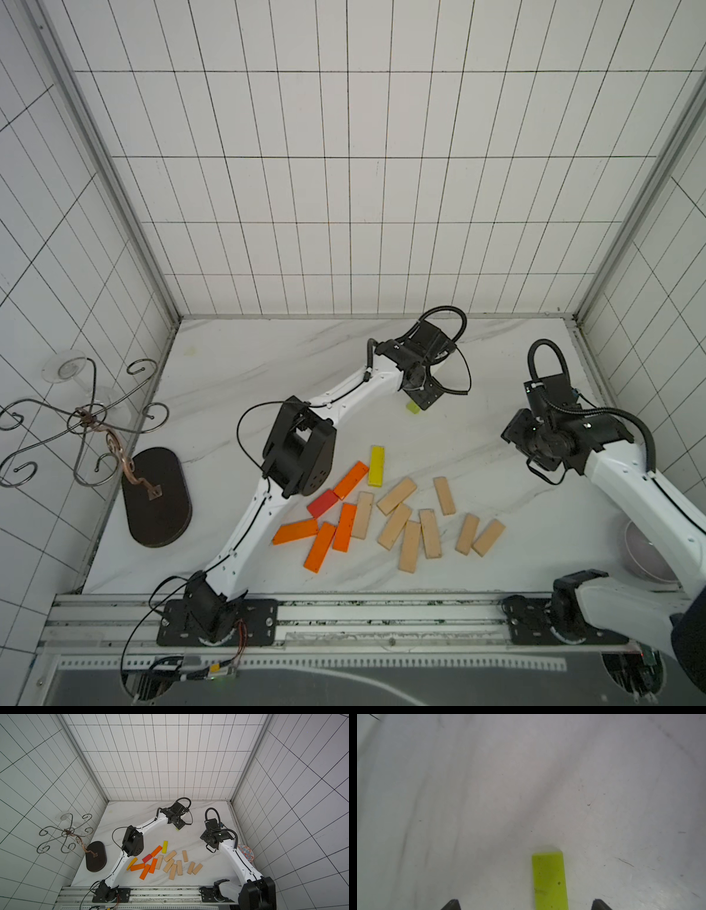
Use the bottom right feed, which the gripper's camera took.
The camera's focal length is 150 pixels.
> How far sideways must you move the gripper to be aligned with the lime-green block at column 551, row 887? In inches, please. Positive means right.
1.0
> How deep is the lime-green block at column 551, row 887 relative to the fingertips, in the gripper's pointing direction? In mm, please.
32
